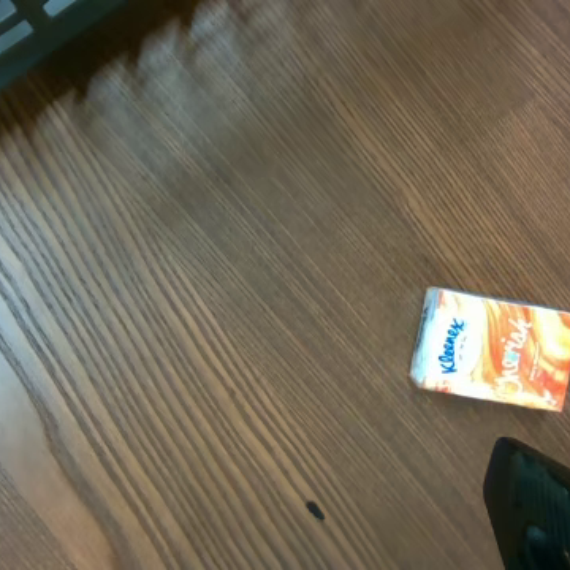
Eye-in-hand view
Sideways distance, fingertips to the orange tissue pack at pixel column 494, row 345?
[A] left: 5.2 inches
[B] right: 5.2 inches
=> [B]
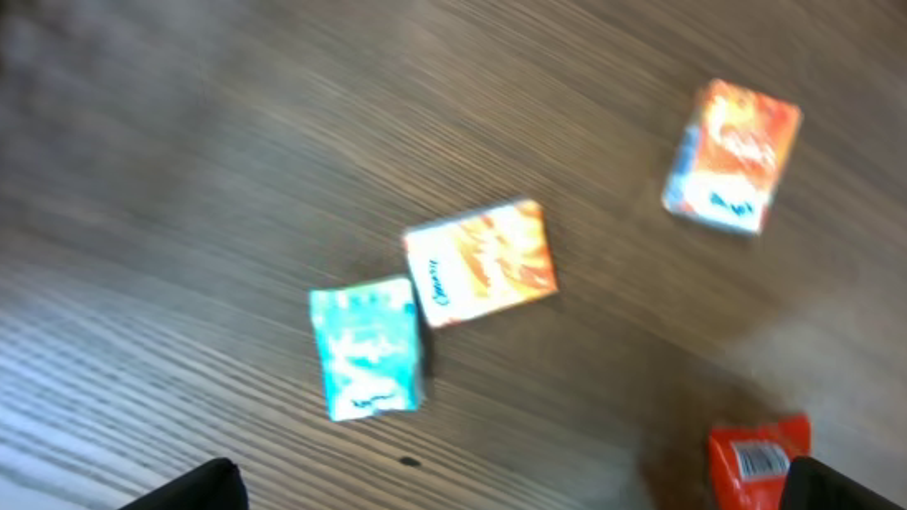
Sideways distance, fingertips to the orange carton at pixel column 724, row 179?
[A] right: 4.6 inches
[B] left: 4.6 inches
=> [A]
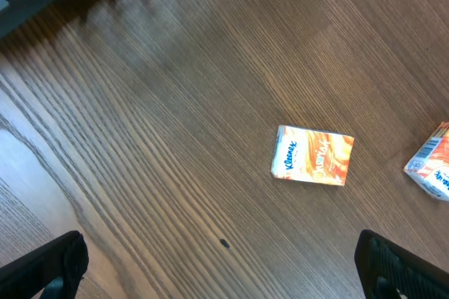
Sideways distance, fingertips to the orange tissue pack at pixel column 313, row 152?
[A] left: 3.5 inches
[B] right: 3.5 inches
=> [B]
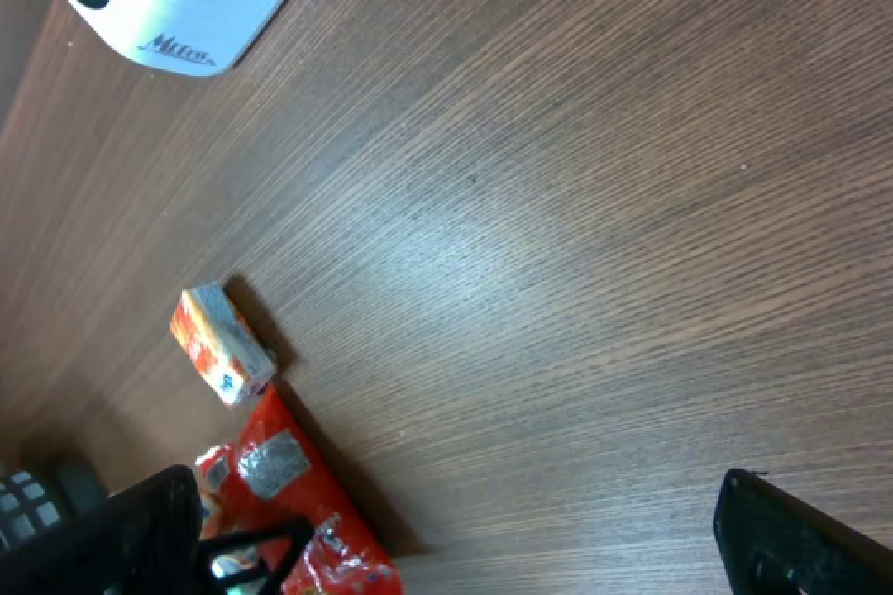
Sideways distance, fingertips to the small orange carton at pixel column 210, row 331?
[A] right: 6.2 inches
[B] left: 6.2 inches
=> [B]
